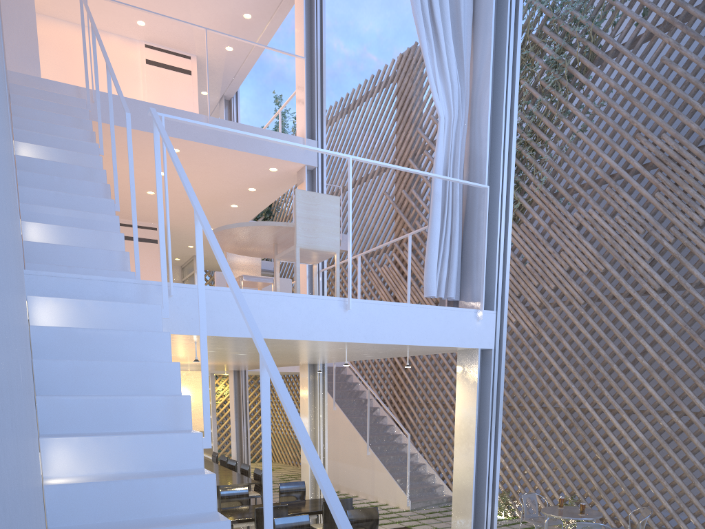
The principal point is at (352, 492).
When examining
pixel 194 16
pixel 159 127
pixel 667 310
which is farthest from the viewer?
pixel 194 16

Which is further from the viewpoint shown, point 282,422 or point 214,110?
point 282,422

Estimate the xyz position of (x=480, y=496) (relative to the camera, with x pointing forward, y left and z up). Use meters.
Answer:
(2.71, -0.61, -0.02)

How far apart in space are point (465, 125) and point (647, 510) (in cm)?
229

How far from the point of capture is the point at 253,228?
2391mm

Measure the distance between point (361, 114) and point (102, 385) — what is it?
5.75 metres

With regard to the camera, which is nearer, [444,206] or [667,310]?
[444,206]

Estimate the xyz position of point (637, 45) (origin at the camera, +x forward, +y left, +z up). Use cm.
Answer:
(359, -181, 283)

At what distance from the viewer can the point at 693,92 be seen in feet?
11.0

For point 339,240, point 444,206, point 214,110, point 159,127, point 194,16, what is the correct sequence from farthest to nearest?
point 214,110 → point 194,16 → point 444,206 → point 339,240 → point 159,127

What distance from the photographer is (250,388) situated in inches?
313

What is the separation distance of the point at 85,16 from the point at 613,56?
3.78 metres

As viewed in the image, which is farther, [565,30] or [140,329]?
[565,30]

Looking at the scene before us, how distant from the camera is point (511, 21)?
2.32m

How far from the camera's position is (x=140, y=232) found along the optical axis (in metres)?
5.23

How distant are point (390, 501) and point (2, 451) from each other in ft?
16.3

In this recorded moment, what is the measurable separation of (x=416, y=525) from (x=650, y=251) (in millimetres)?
2407

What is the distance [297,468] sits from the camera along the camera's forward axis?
754cm

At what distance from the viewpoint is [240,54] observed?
462cm

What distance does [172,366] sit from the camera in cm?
159

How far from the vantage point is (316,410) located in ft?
13.9

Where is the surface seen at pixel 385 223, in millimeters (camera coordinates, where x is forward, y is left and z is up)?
(5770, -333, 2737)

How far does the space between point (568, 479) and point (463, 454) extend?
193 centimetres
